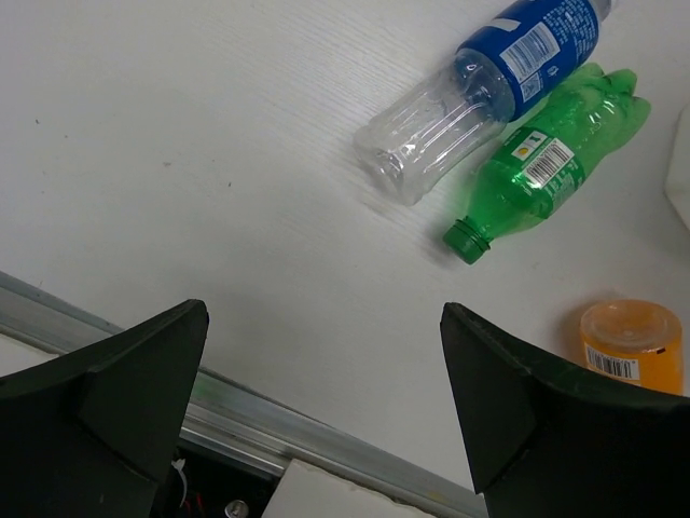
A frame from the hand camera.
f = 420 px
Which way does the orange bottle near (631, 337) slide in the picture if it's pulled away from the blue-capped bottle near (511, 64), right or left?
Right.

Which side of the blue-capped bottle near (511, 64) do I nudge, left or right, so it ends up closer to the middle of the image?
Right.

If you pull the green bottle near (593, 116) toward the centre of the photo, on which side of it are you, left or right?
Left.

